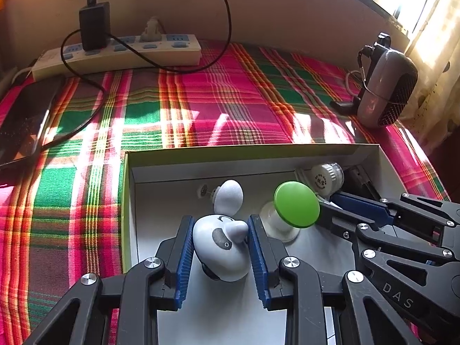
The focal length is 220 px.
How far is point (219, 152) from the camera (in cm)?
14.2
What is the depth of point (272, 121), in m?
0.23
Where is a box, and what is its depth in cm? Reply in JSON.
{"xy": [223, 336], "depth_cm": 9.7}
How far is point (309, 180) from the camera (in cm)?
17.4
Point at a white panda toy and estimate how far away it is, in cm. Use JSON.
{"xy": [219, 237], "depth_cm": 10.5}
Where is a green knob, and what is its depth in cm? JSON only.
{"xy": [296, 204], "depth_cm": 12.7}
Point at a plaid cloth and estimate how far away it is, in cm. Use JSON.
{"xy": [50, 229], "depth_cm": 11.3}
